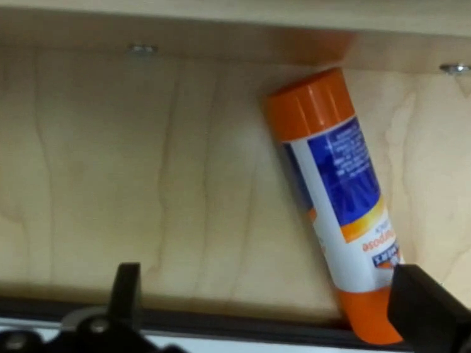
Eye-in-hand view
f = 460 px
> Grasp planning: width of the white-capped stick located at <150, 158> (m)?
No white-capped stick in this image.
> Find the glue stick. Give the pixel, then the depth in m.
<340, 188>, 0.161 m
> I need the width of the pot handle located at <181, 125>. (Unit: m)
No pot handle in this image.
